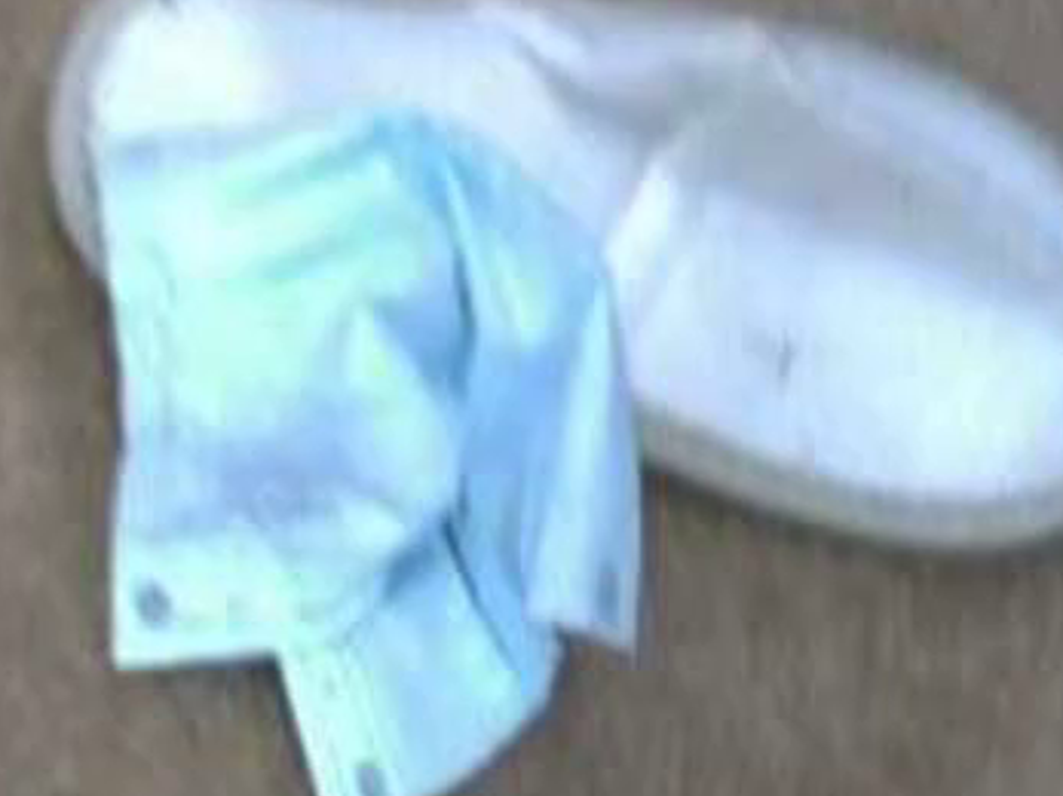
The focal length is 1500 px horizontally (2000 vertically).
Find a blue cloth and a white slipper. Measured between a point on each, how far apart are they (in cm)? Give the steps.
Blue cloth: pixel (378, 451), depth ≈ 30.2 cm
White slipper: pixel (868, 267), depth ≈ 35.1 cm
Gap across the image ≈ 11.9 cm
Depth gap = 35.1 - 30.2 = 4.9 cm
Distance = √(gap across the image² + depth gap²) = √(11.9² + 4.9²) = 12.9 cm
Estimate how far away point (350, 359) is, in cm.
30.4
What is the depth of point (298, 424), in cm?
30.4
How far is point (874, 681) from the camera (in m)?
0.342
